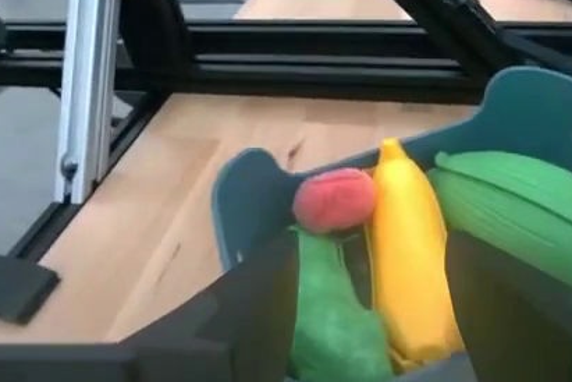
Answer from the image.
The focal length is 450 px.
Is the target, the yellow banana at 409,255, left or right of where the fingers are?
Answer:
right
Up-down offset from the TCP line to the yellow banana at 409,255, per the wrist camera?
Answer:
0.027 m down
